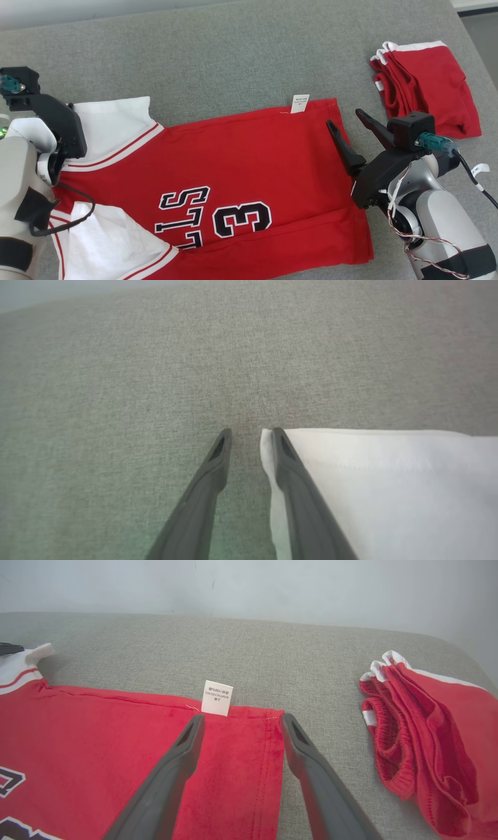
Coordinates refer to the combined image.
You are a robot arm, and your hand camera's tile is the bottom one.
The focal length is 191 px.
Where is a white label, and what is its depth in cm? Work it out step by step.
Location: (217, 698)
Edge pixels: (203, 695), (230, 701)
Span in the image = sqrt((230 - 203)^2 + (701 - 695)^2) = 28 px
Actual span: about 2.6 cm
Distance = focal length * actual span / span in the image = 191 * 2.6 / 28 = 17.7 cm
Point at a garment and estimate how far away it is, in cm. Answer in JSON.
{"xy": [97, 735], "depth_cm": 17.6}
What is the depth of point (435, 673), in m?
0.245
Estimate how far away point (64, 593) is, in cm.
46.9
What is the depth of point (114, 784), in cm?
15.4
